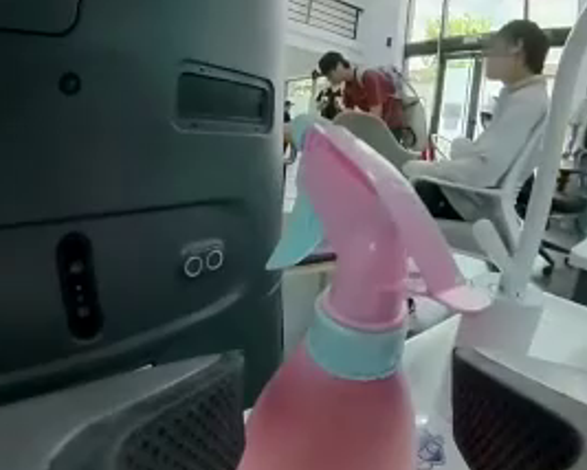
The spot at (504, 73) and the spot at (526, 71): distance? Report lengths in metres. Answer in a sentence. A straight line from the spot at (504, 73) to the spot at (526, 71) would be 0.081 meters long.
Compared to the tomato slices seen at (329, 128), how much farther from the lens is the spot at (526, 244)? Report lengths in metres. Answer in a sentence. I can't spot any tomato slices.
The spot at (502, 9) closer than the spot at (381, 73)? No.
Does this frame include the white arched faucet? Yes.
